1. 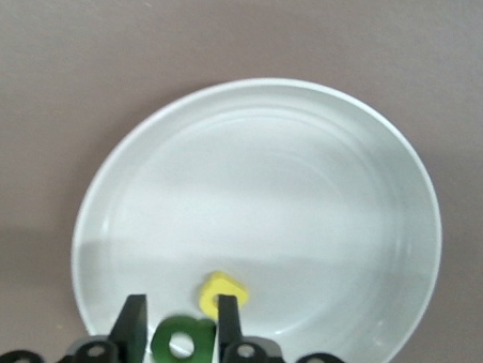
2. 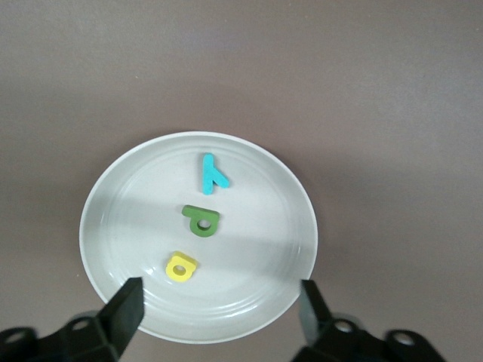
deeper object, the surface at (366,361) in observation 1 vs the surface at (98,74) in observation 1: surface at (366,361) in observation 1
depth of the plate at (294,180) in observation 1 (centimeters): 23
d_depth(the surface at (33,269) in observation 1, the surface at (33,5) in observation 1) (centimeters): 4
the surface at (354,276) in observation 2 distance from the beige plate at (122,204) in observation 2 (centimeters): 23
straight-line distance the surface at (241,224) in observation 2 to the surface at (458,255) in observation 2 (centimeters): 22
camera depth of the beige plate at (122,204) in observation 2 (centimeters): 25
